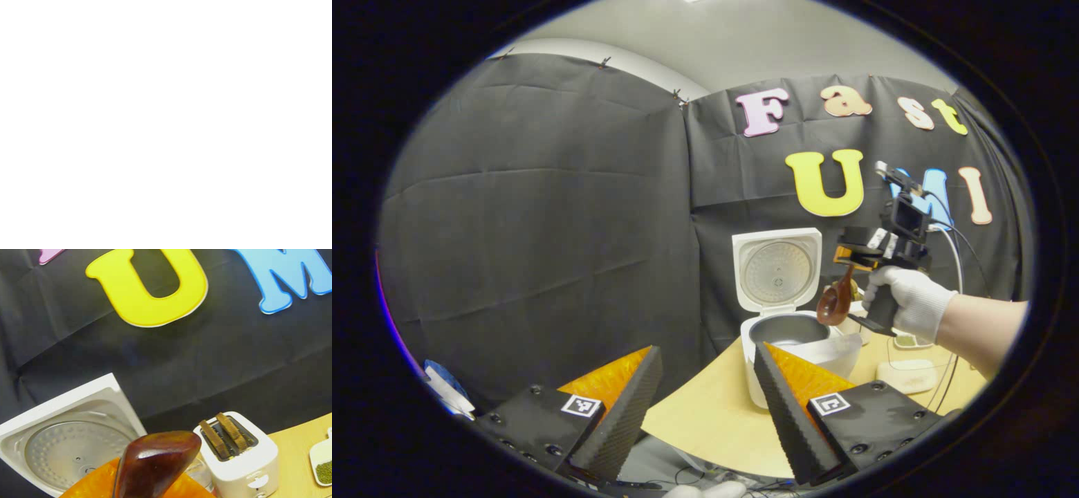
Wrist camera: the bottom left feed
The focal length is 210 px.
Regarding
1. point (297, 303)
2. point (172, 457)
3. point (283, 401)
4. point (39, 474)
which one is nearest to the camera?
point (172, 457)

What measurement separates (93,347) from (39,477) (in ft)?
1.537

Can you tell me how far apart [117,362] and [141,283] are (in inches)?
11.22

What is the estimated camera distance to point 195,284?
1.690ft

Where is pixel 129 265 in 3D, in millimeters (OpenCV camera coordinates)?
(-96, -369, 520)

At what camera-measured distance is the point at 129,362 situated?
604 mm

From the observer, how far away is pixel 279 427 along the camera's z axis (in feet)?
1.933

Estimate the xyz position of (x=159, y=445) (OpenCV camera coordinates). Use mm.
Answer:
(-2, 29, 68)

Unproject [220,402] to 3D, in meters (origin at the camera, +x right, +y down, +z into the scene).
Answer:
(0.170, 0.099, 0.601)

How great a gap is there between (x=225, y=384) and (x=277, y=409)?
0.214m

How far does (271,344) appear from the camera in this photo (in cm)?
52.9

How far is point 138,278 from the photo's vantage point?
53.1cm

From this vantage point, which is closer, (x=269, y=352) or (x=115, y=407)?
(x=115, y=407)

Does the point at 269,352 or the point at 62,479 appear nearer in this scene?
the point at 62,479

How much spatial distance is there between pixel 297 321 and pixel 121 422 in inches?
22.55

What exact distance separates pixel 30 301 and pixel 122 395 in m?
0.639

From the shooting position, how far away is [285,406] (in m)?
0.567

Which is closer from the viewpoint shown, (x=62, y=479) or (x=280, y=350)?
(x=62, y=479)

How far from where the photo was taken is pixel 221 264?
1.599ft

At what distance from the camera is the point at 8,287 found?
554mm

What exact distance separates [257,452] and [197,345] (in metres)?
0.370

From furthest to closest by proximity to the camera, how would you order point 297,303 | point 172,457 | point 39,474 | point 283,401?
point 283,401
point 297,303
point 39,474
point 172,457

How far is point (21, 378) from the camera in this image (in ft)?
1.931
